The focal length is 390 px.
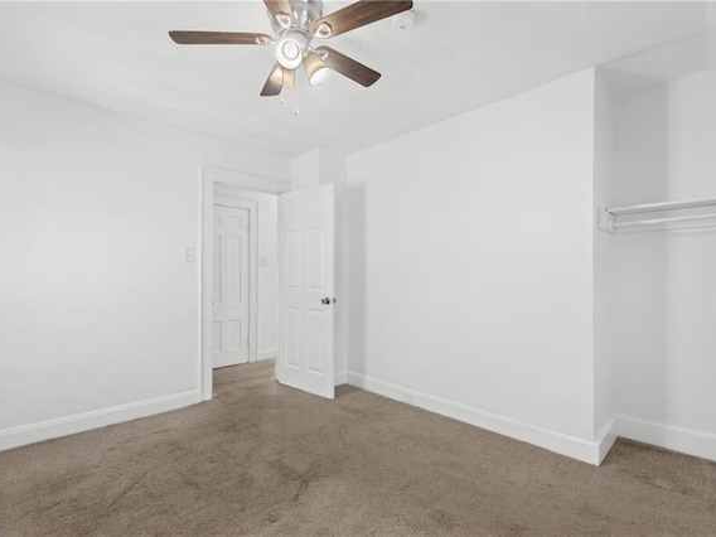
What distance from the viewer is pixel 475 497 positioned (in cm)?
217

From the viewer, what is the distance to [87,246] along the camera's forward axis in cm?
308

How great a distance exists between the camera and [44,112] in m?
2.90

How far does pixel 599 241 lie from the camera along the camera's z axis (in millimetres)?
2716

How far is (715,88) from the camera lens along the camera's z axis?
2.64 m

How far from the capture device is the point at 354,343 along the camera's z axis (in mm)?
4297

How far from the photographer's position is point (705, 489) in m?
2.27

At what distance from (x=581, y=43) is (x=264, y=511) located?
3.14 meters

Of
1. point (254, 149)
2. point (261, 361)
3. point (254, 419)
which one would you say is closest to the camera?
point (254, 419)

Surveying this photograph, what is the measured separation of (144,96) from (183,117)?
418 millimetres

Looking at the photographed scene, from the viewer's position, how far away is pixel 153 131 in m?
3.45

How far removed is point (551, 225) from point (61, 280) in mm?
3645

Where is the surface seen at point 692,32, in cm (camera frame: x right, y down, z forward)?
(183, -130, 221)

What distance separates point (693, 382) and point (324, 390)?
9.40 feet

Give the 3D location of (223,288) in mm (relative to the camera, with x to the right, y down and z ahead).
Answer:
(-1785, 259, 5195)

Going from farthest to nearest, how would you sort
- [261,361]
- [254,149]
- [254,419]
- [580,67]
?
[261,361]
[254,149]
[254,419]
[580,67]

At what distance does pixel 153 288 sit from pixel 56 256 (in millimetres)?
742

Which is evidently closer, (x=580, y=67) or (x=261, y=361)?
(x=580, y=67)

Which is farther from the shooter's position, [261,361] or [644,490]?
[261,361]

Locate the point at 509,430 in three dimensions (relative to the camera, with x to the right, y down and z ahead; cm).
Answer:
(113, 121, 298)

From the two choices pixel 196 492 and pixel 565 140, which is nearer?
pixel 196 492

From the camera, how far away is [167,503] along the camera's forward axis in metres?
2.08

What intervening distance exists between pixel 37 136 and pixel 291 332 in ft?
8.92
